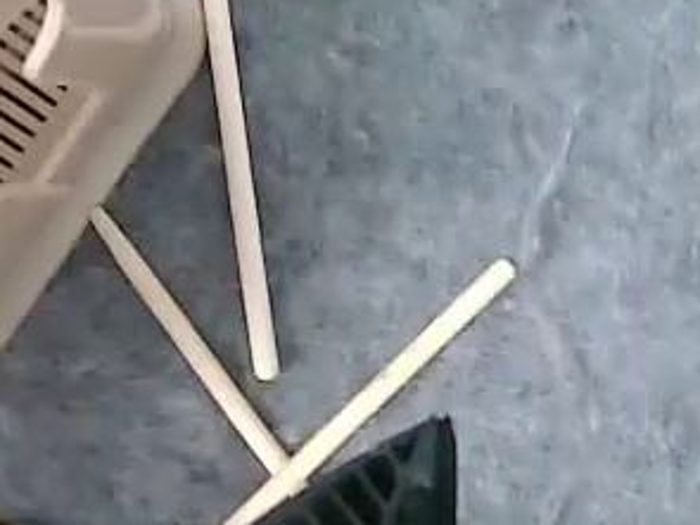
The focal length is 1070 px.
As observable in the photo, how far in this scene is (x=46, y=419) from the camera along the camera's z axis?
27.5 cm

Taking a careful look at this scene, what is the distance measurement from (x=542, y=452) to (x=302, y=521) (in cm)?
14.3

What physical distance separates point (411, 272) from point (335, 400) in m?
0.04

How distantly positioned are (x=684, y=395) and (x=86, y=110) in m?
0.14

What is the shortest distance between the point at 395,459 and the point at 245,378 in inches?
5.61

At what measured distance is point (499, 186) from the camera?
24.7cm

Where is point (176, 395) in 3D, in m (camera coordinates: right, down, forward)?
(-0.041, 0.032, 0.268)

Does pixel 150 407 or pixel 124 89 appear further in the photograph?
pixel 150 407

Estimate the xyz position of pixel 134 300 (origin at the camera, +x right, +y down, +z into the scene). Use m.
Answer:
(-0.051, 0.009, 0.271)

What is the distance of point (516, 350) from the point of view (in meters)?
0.25

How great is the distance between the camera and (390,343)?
25.3cm

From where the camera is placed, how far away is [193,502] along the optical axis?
0.27 meters

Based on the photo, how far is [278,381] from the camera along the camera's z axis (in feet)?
0.85

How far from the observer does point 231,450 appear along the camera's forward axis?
26.4cm

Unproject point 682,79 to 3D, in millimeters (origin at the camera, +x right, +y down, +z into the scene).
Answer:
(76, -42, 238)

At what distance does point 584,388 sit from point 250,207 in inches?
3.53

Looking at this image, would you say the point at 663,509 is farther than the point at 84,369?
No

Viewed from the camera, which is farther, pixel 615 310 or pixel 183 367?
pixel 183 367

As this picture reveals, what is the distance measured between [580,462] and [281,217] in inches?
3.59

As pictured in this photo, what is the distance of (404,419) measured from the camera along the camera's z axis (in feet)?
0.83

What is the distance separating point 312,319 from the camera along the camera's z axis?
0.846 feet
